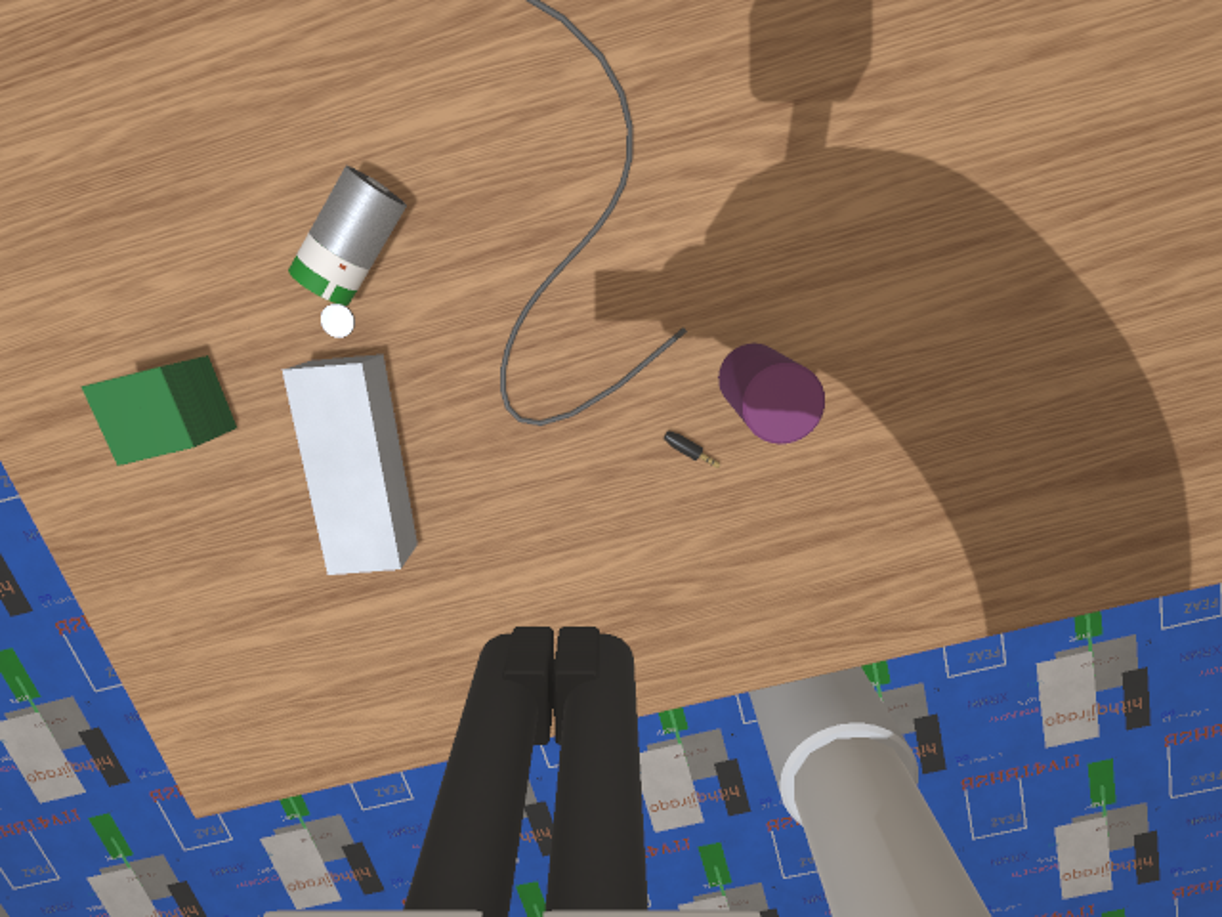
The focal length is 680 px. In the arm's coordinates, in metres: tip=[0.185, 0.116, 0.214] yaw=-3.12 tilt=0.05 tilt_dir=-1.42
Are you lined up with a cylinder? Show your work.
Cylinder: at (772, 392)
Where the gripper would land: (593, 397)
Gap right in the picture ≈ 0.083 m
Gap up in the picture ≈ 0.018 m
Picture right, in the arm's axes = (cos(yaw), sin(yaw)) = (cos(-3.12), sin(-3.12)) = (-1.000, -0.022)
Picture up, in the arm's axes = (-sin(yaw), cos(yaw)) = (0.022, -1.000)
Move = gap right × picture right + gap up × picture up = 0.083 × (-1.000, -0.022) + 0.018 × (0.022, -1.000) = (-0.083, -0.020) m
Goal = tip + move = (0.185, 0.116) + (-0.083, -0.020) = (0.102, 0.096) m
Distance to move = √((-0.083)² + (-0.020)²) = 0.085 m
Lined up (within 0.02 m)? 0.085 ≥ 0.02, so no
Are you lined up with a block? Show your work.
Block: at (352, 463)
Where the gripper would land: (593, 397)
Gap right in the picture ≈ -0.129 m
Gap up in the picture ≈ -0.030 m
Picture right, in the arm's axes = (cos(yaw), sin(yaw)) = (cos(-3.12), sin(-3.12)) = (-1.000, -0.022)
Picture up, in the arm's axes = (-sin(yaw), cos(yaw)) = (0.022, -1.000)
Move = gap right × picture right + gap up × picture up = -0.129 × (-1.000, -0.022) + (-0.030) × (0.022, -1.000) = (0.128, 0.033) m
Goal = tip + move = (0.185, 0.116) + (0.128, 0.033) = (0.313, 0.149) m
Distance to move = √(0.128² + 0.033²) = 0.132 m
Lined up (within 0.02 m)? 0.132 ≥ 0.02, so no
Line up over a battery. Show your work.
Battery: at (346, 237)
Where the gripper would land: (593, 397)
Gap right in the picture ≈ -0.121 m
Gap up in the picture ≈ 0.085 m
Picture right, in the arm's axes = (cos(yaw), sin(yaw)) = (cos(-3.12), sin(-3.12)) = (-1.000, -0.022)
Picture up, in the arm's axes = (-sin(yaw), cos(yaw)) = (0.022, -1.000)
Move = gap right × picture right + gap up × picture up = -0.121 × (-1.000, -0.022) + 0.085 × (0.022, -1.000) = (0.123, -0.082) m
Goal = tip + move = (0.185, 0.116) + (0.123, -0.082) = (0.308, 0.034) m
Distance to move = √(0.123² + (-0.082)²) = 0.148 m
Lined up before moving (within 0.02 m)? 0.148 ≥ 0.02, so no
